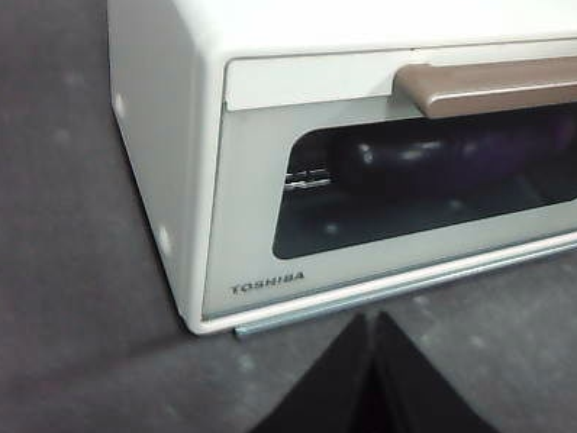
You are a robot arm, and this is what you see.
Question: Tell me the distance from the camera to the door handle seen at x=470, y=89. (in centimetres)
Answer: 27.9

Question: Find the left/right offset of the door handle relative to the tips of the gripper. (in centimetres)
Answer: right 4.0

